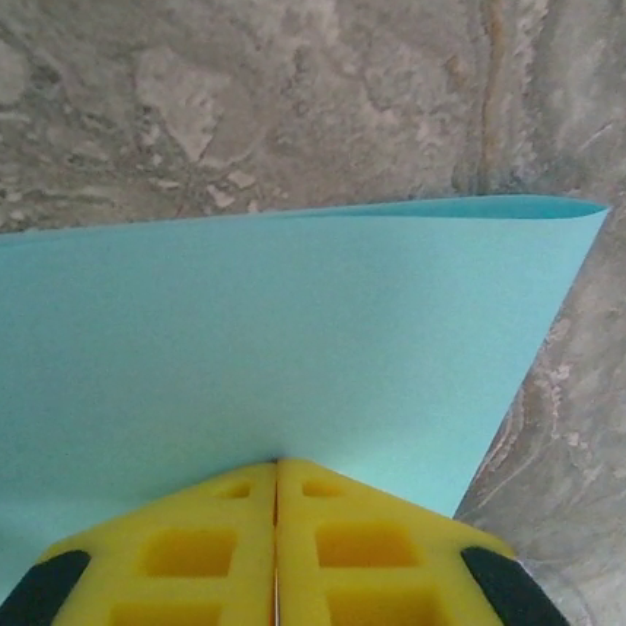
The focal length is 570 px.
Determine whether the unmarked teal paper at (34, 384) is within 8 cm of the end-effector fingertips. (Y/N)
Y.
